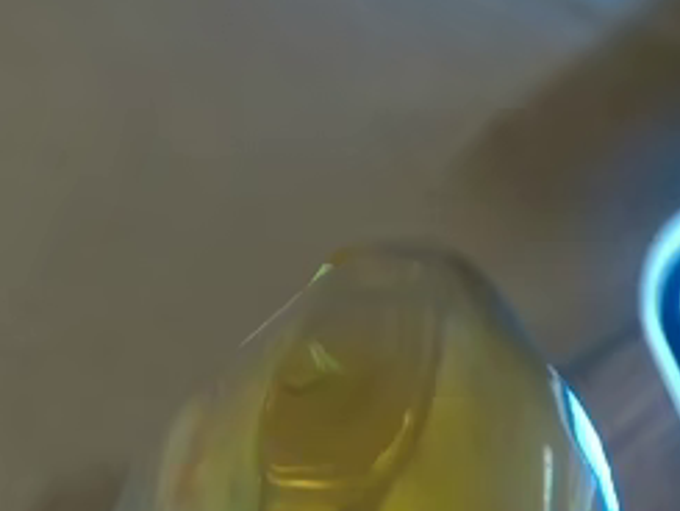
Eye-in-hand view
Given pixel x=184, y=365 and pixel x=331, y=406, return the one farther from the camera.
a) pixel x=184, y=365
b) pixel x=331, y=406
a) pixel x=184, y=365
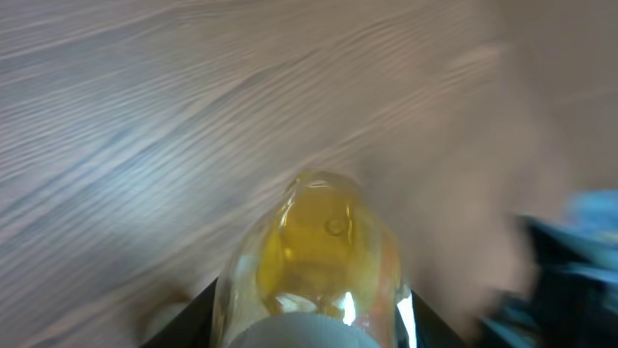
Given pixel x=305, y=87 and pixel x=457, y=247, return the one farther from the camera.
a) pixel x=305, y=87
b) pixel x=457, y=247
b) pixel x=457, y=247
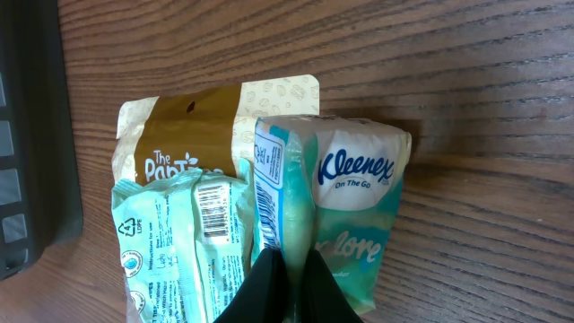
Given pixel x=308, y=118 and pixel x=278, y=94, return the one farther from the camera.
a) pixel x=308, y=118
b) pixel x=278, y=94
b) pixel x=278, y=94
